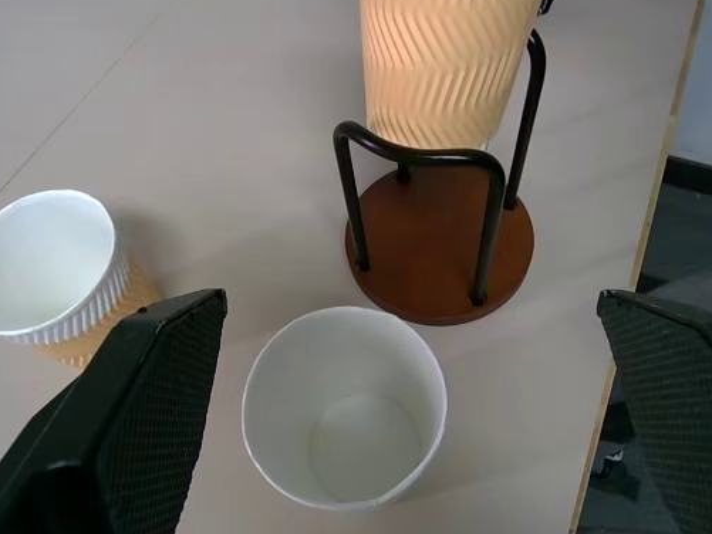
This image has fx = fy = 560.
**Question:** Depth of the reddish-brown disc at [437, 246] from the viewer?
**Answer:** 0.314 metres

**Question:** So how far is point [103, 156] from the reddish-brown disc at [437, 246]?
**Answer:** 0.243 metres

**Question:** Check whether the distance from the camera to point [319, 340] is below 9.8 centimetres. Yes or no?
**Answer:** no

